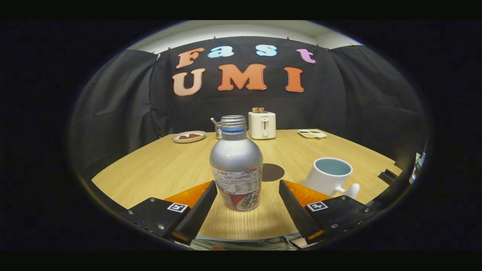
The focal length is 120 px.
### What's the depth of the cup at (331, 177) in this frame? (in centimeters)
12.7

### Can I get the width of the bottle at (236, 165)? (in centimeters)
6.1

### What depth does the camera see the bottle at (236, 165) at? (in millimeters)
128

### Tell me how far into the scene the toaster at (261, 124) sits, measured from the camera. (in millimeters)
571

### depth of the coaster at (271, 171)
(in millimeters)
299

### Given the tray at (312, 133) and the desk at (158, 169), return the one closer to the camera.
desk

